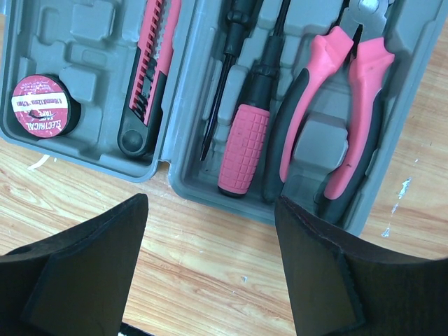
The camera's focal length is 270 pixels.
[request] The pink ribbed handle at x=248, y=131 is not as close as the pink label at x=39, y=103 to which side edge of the photo, right or left?
[reply] left
[request] Suppose the gripper picks items starting from the bottom of the frame and working up. Which of the pink label at x=39, y=103 or the black screwdriver at x=239, y=17 does it pick first?
[reply] the pink label
[request] Would pushing the pink label at x=39, y=103 toward the gripper mean moving it rightward in the camera's view?
[reply] yes
[request] If objects in the photo were listed from top to bottom, which of the pink ribbed handle at x=248, y=131 or the black screwdriver at x=239, y=17 would come earlier?
[reply] the black screwdriver
